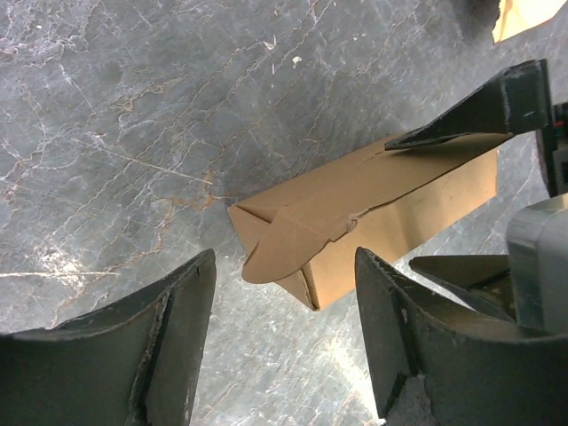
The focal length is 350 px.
(1) Work out how far left or right the cardboard at <295, 253> is from the claw. (in mm) Answer in a sentence.
Solution: The TCP must translate sideways to align with the cardboard at <295, 253>, by 5 millimetres right.
(2) Depth of the cardboard at <295, 253> from the viewer, in mm? Answer in a sentence.
Solution: From the viewpoint of this photo, the cardboard at <295, 253> is 156 millimetres away.
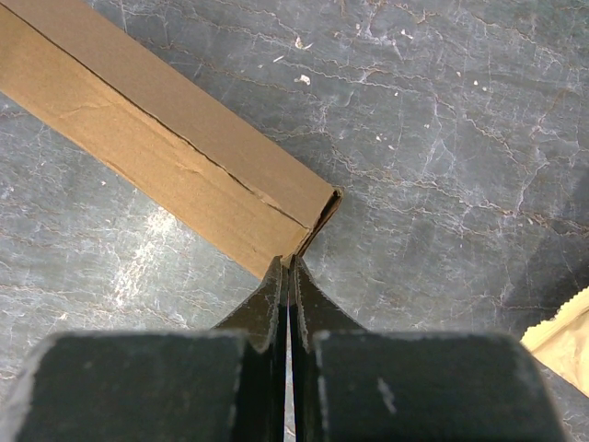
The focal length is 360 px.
(3) Work out how far left or right the cardboard at <72, 68> is from the claw. (in mm) Answer in a sentence.
Solution: The TCP must translate sideways to align with the cardboard at <72, 68>, by 99 millimetres left.
(4) Depth of the cardboard at <72, 68> from the viewer, in mm? Answer in a sentence.
Solution: From the viewpoint of this photo, the cardboard at <72, 68> is 165 millimetres away.
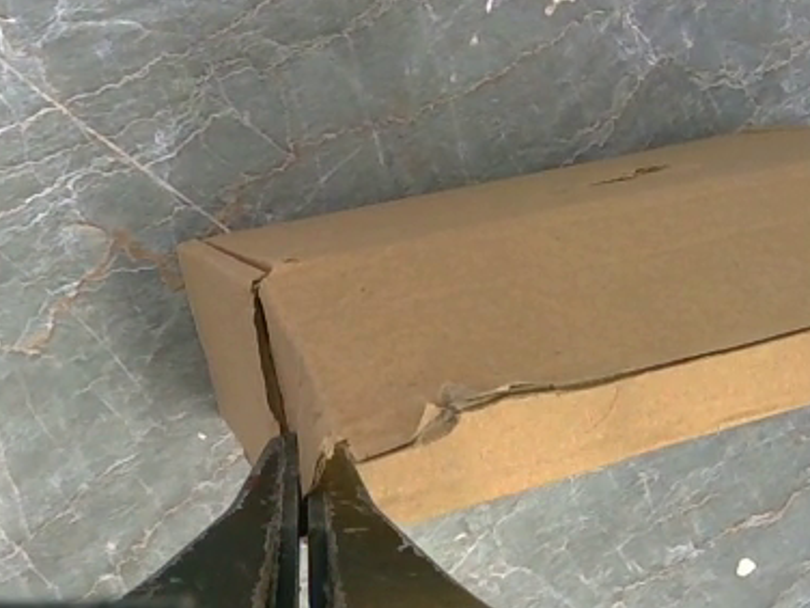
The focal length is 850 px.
(5) Work out how far left or right the cardboard at <507, 337> is from the claw. (in mm) Answer in a sentence.
Solution: The TCP must translate sideways to align with the cardboard at <507, 337>, by 37 millimetres right.
(6) Depth of the cardboard at <507, 337> from the viewer, in mm? Answer in a sentence.
Solution: From the viewpoint of this photo, the cardboard at <507, 337> is 154 millimetres away.
